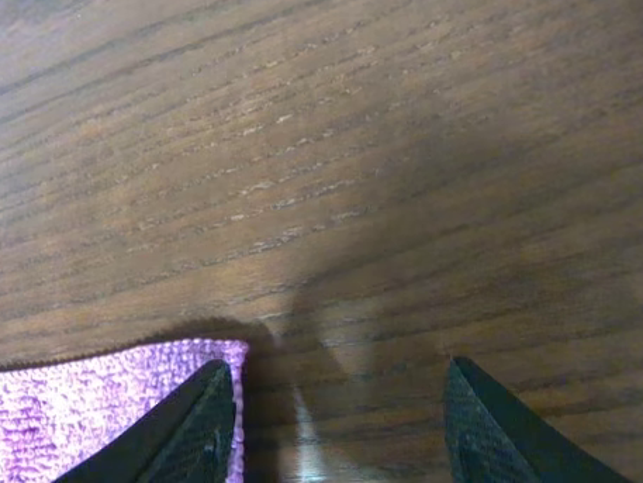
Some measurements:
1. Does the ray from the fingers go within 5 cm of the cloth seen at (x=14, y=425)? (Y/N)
N.
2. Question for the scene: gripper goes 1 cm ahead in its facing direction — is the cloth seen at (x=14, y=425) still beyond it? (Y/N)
Y.
